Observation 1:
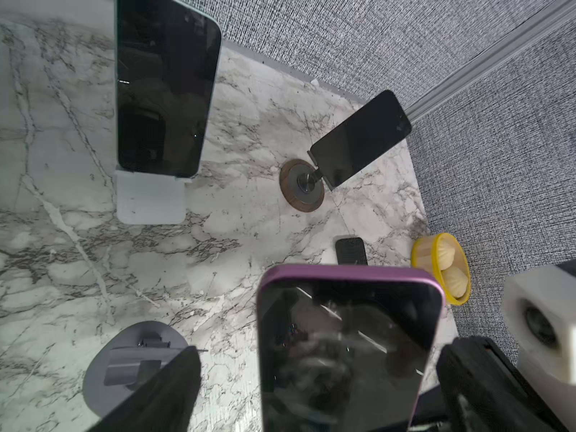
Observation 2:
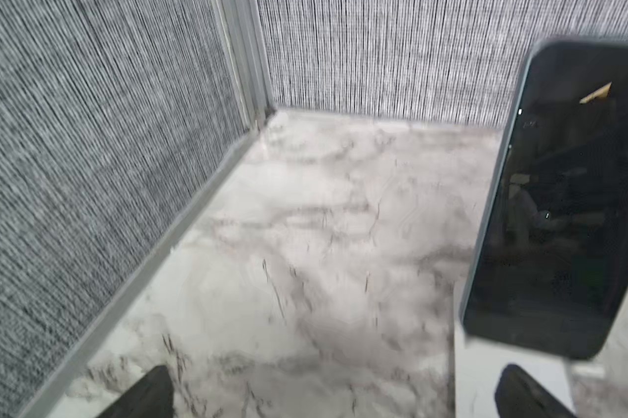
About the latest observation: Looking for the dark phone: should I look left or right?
Right

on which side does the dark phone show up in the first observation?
Left

